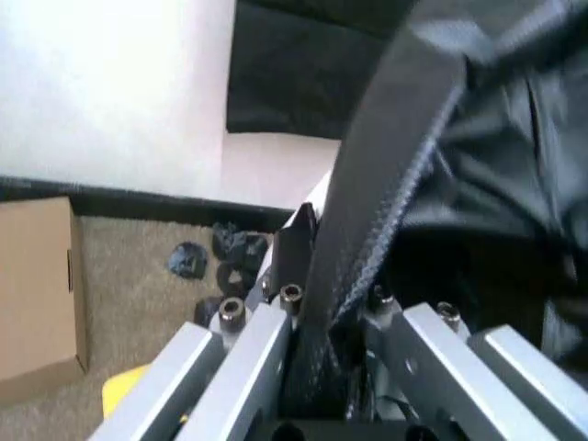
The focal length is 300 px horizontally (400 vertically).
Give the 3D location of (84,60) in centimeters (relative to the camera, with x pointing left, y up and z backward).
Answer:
(23.1, 13.4, -32.5)

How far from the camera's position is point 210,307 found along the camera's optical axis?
0.478 metres

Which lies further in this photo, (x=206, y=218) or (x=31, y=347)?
(x=206, y=218)

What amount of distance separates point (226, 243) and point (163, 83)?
0.243 m

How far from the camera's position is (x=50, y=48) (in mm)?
311

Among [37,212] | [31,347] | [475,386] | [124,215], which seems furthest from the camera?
[124,215]

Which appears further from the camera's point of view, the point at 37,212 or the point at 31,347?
the point at 37,212

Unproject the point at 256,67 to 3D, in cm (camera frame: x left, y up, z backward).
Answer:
(4.0, 12.8, -32.6)

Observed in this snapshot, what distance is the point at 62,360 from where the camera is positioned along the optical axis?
343 mm

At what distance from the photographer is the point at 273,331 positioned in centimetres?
8.0

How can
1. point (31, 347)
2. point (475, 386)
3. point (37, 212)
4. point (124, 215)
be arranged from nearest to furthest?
point (475, 386), point (31, 347), point (37, 212), point (124, 215)

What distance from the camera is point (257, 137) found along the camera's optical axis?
44.4 centimetres

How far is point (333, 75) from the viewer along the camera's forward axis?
0.351m

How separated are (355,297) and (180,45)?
333mm

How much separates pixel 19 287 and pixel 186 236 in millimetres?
228

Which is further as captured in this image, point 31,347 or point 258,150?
point 258,150

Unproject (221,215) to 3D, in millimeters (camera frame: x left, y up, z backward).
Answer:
(129, 9, -539)

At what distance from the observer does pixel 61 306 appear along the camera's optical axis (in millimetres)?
363

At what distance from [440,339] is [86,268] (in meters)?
0.517

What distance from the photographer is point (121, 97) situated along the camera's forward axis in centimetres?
36.2

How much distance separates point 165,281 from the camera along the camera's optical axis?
481 mm

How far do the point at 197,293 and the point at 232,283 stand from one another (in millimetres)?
62

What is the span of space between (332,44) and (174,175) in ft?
0.931
